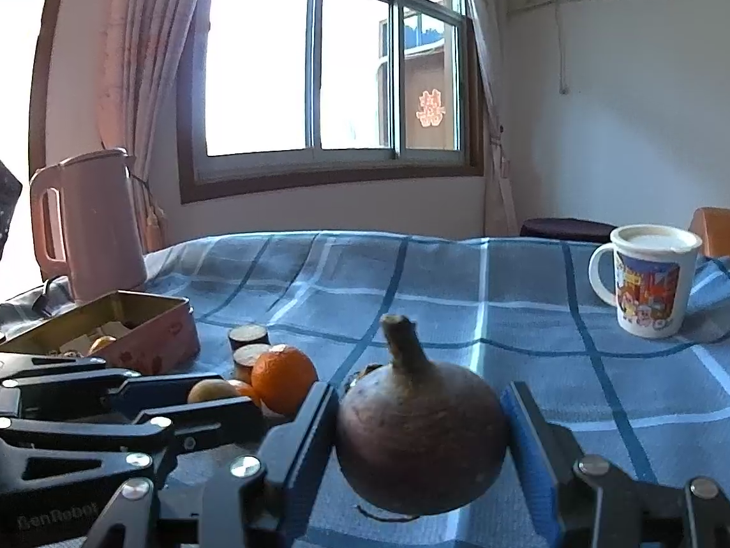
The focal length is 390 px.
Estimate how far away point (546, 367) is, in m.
0.299
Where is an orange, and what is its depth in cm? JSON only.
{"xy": [285, 373], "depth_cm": 23.1}
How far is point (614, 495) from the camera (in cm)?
6.4
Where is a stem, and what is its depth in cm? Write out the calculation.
Location: (409, 356)
Opposite edges: (391, 314), (416, 373)
Size in pixels = √((416 - 391)² + (373 - 314)²) = 64 px
Physical size ≈ 1.7 cm
Depth = focal length × physical size / size in pixels = 390 × 1.7 / 64 = 10.4 cm
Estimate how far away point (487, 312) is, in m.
0.402
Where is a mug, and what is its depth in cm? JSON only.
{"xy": [653, 258], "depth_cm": 30.8}
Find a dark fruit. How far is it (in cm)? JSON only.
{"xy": [420, 428], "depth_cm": 9.2}
